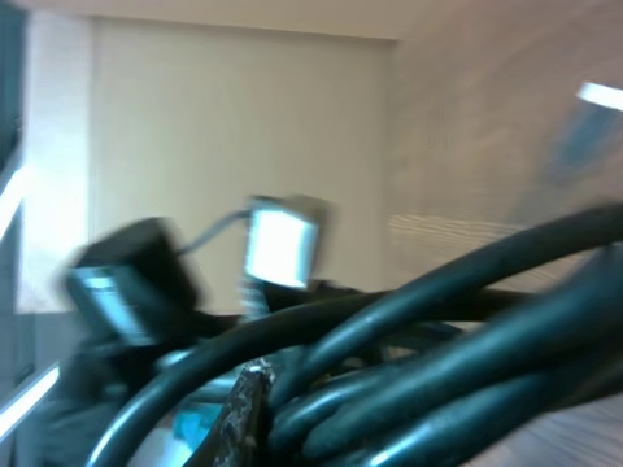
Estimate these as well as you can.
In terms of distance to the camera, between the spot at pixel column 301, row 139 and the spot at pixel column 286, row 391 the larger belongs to the spot at pixel column 301, row 139.
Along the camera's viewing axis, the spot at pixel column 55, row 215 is 872 millimeters out.
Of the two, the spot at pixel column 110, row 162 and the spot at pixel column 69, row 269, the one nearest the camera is the spot at pixel column 69, row 269.
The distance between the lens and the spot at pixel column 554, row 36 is 454 millimeters.
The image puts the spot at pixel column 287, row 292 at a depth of 223 millimeters.
